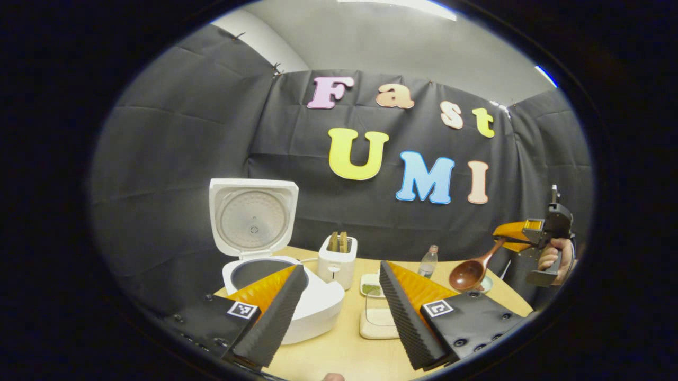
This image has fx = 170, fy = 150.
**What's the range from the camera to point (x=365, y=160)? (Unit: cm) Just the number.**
97

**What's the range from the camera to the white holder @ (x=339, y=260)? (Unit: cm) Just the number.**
56

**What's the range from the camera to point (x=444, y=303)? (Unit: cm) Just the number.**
6

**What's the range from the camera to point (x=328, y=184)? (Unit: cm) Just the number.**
98

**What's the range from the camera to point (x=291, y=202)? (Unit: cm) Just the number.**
50

